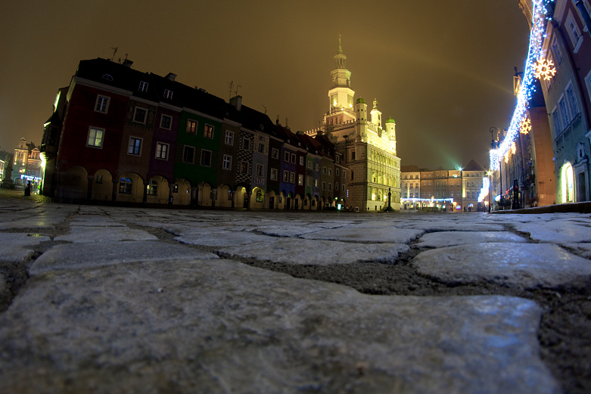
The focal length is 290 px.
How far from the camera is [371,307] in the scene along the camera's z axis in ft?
2.59

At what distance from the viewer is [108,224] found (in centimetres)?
352

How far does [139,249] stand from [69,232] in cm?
140

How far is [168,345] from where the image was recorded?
1.88ft

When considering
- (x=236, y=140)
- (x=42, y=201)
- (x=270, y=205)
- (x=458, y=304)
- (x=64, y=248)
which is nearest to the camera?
(x=458, y=304)

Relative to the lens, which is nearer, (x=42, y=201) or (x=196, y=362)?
(x=196, y=362)

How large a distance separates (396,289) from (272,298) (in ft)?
1.64

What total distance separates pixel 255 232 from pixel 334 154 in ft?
136

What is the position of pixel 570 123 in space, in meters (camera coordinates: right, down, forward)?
(13.63, -3.66, 14.47)

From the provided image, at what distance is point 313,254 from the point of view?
65.5 inches

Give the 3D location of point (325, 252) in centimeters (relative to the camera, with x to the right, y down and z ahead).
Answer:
(18, 33, 173)

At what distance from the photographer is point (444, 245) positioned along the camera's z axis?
1.88 meters

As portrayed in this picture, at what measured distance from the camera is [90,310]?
2.37 feet

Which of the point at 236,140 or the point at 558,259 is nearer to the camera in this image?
the point at 558,259

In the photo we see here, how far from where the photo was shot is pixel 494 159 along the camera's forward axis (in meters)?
34.7

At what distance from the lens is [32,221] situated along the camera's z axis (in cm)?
330

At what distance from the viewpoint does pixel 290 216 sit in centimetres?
989

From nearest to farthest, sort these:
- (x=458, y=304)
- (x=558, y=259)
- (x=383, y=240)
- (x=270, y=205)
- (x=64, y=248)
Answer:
(x=458, y=304), (x=558, y=259), (x=64, y=248), (x=383, y=240), (x=270, y=205)

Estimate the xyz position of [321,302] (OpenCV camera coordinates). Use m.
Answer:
(0.07, 0.31, 0.83)

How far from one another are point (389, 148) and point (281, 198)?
38.6m

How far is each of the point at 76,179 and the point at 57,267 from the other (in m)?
20.6

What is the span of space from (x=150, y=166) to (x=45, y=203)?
798cm

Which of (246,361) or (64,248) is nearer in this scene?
(246,361)
